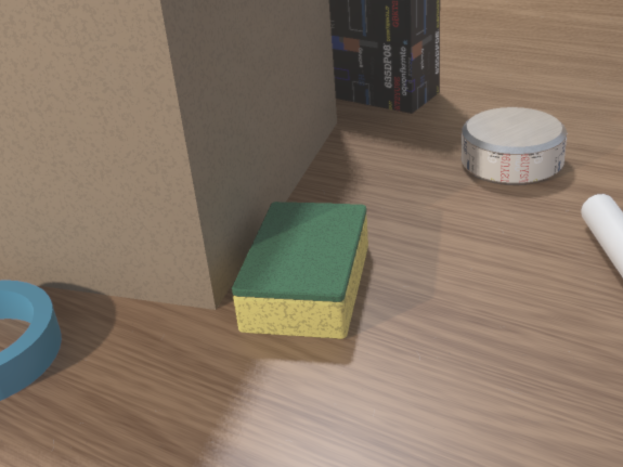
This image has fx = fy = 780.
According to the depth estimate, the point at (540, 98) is 776 millimeters from the camera.
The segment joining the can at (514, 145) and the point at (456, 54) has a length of 310 millimeters.
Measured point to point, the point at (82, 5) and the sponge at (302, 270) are 202 millimeters apart.
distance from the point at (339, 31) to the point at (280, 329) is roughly 382 millimeters
